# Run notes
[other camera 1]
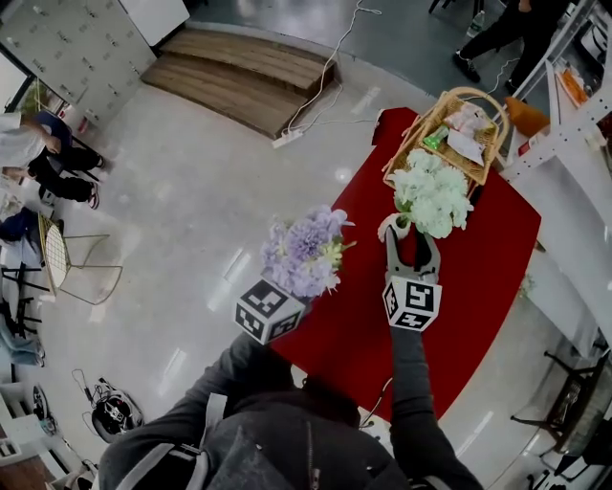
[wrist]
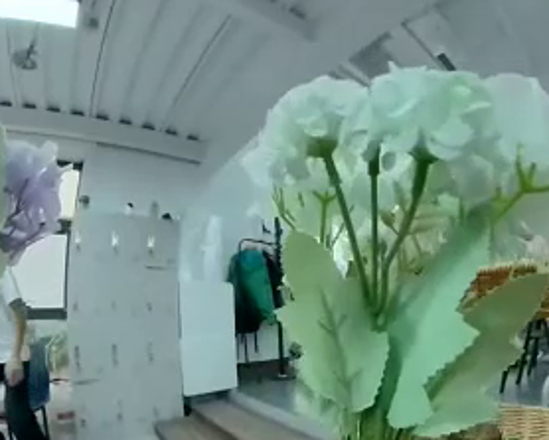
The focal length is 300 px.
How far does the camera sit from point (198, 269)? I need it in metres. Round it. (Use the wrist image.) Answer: ~3.0m.
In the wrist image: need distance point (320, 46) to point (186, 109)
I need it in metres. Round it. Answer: ~1.5m.
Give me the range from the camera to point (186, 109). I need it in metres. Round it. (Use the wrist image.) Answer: ~3.0m.
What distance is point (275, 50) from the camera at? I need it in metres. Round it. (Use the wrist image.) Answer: ~2.2m.
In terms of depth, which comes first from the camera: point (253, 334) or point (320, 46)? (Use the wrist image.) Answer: Point (320, 46).
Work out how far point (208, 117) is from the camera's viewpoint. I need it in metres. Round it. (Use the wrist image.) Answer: ~3.1m.
